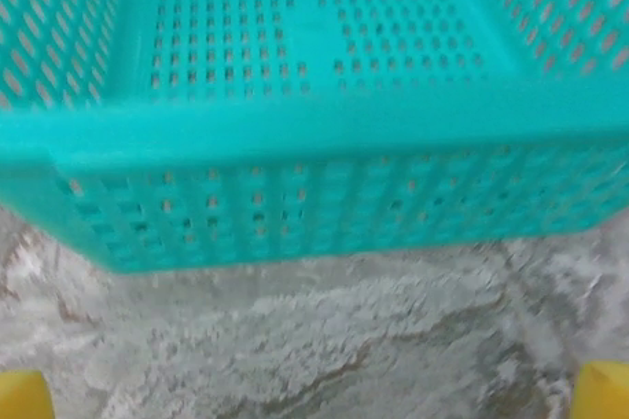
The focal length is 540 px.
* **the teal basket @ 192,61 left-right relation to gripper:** left
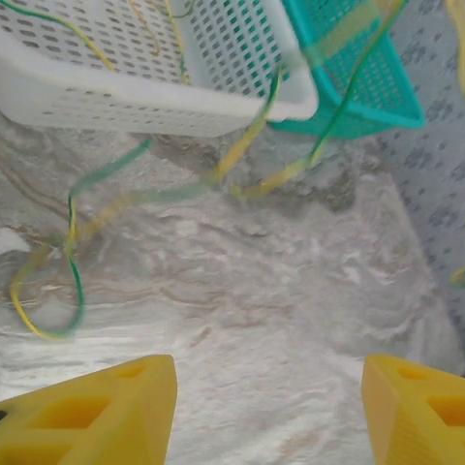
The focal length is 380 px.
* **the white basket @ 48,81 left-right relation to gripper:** left
